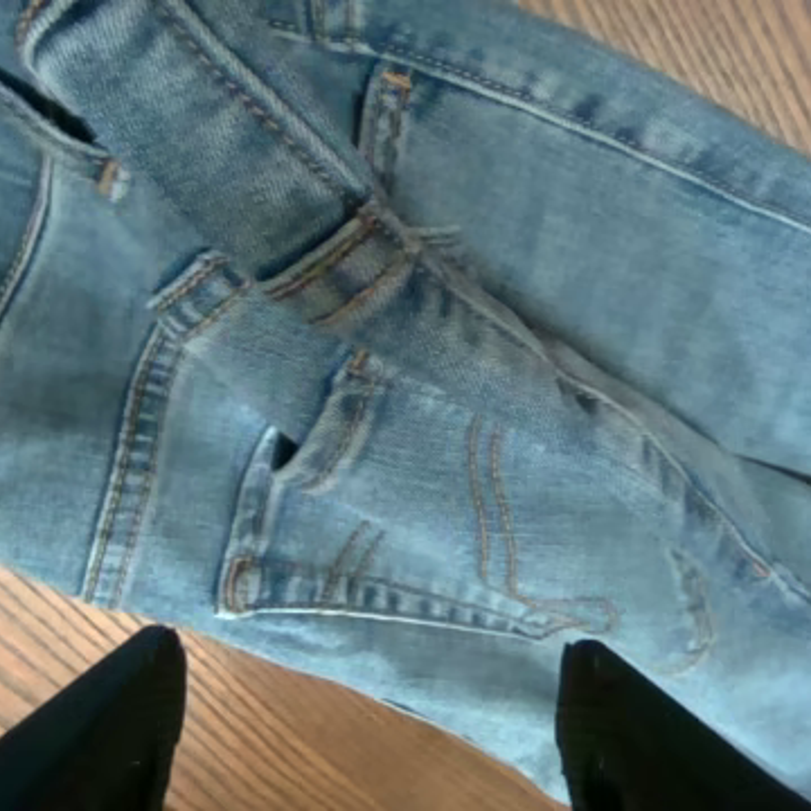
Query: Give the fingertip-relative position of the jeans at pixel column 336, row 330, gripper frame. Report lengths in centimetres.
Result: left by 0.9, up by 0.8, forward by 10.5
